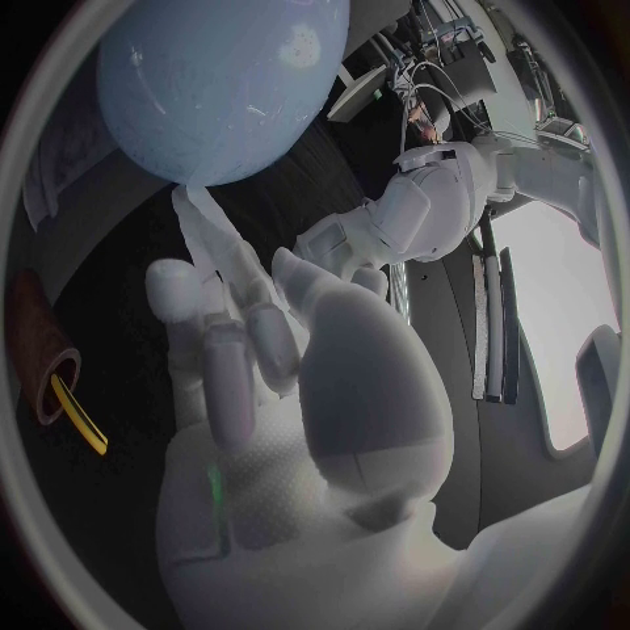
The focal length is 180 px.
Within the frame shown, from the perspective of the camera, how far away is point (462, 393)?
101.7cm

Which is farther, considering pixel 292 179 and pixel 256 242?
pixel 292 179

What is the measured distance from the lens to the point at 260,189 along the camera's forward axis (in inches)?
32.76

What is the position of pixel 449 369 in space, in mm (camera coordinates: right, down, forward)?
(1176, 368, 1191)

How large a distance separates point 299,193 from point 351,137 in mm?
1646

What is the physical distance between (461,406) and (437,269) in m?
1.312

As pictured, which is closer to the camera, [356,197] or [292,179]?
[292,179]

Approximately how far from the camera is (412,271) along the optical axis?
81.08 inches

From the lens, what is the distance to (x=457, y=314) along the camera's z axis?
134.4 cm

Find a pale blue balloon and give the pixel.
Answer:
(223, 80)

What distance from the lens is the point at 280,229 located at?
877 millimetres

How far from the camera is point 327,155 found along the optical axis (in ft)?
5.331

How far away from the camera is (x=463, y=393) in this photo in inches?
39.72

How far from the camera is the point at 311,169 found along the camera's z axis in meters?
1.285

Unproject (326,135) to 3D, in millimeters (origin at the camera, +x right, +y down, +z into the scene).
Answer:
(204, -1796, 1777)

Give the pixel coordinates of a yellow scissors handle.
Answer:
(79, 418)

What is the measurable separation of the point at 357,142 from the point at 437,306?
1971mm

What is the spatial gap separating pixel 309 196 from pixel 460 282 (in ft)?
5.469

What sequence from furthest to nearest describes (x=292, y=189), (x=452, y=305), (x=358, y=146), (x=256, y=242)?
1. (x=358, y=146)
2. (x=452, y=305)
3. (x=292, y=189)
4. (x=256, y=242)
